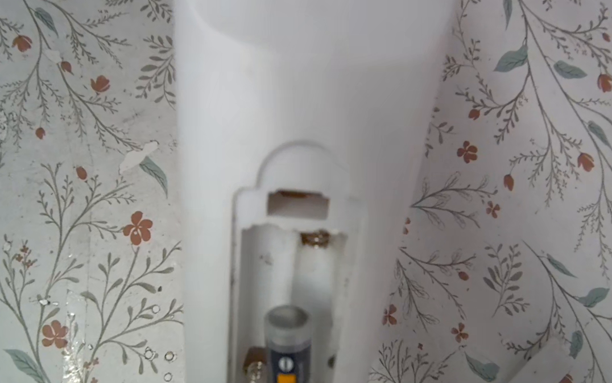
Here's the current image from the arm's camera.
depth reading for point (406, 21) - 66 mm
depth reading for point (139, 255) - 241 mm
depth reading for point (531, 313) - 283 mm
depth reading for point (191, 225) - 74 mm
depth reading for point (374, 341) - 88 mm
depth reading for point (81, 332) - 222 mm
